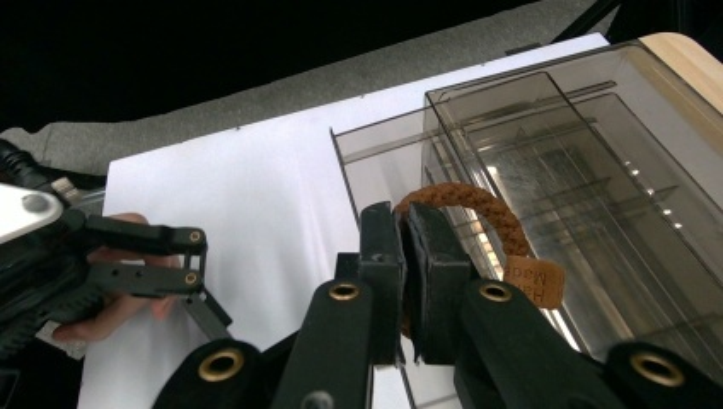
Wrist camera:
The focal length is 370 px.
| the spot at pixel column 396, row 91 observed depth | 37 centimetres |
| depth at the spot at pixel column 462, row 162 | 20 centimetres |
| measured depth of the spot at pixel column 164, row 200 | 33 centimetres |
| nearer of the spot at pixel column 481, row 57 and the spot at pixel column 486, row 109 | The spot at pixel column 486, row 109 |
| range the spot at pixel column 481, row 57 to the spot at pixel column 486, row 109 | 127 centimetres |
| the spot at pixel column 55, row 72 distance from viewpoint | 84 centimetres |
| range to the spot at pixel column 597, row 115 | 26 centimetres |
